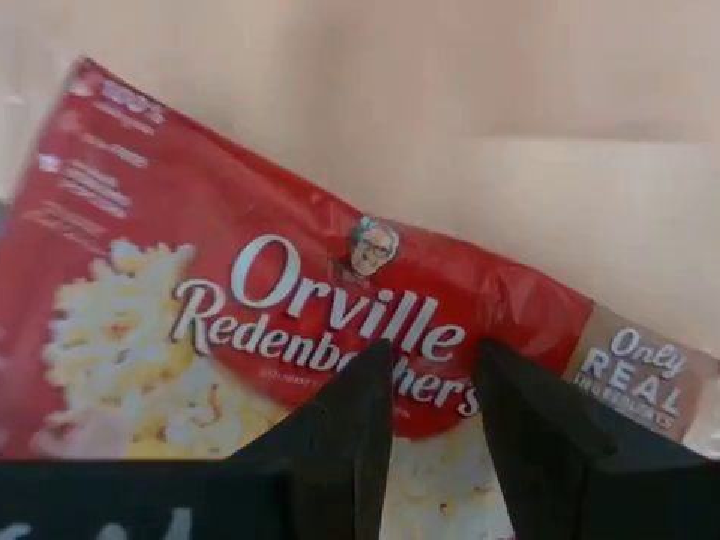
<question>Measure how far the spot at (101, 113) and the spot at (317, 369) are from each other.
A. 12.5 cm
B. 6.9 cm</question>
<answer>B</answer>
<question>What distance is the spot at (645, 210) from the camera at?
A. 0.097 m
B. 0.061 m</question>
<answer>A</answer>
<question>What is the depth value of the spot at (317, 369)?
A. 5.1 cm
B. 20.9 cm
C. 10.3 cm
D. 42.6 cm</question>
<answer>C</answer>
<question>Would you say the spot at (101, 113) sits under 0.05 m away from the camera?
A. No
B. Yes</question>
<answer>A</answer>
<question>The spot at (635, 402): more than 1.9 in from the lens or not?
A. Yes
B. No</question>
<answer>A</answer>
